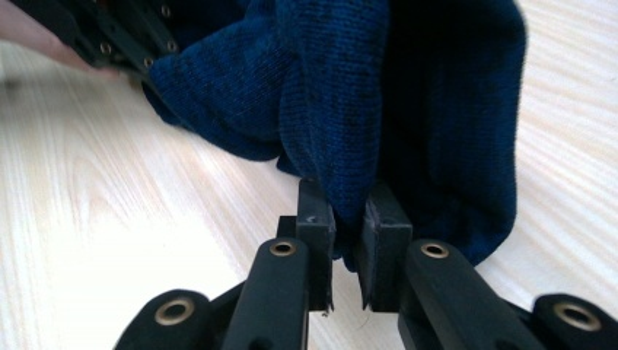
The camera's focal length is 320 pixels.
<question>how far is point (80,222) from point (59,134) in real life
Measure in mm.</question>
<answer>88 millimetres</answer>
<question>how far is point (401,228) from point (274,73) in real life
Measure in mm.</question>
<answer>54 millimetres</answer>
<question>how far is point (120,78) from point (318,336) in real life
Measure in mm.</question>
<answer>255 millimetres</answer>
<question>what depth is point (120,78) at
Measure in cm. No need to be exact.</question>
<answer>27 centimetres</answer>
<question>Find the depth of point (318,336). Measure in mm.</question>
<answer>145 millimetres</answer>
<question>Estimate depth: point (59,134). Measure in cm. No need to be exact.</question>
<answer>24 centimetres</answer>
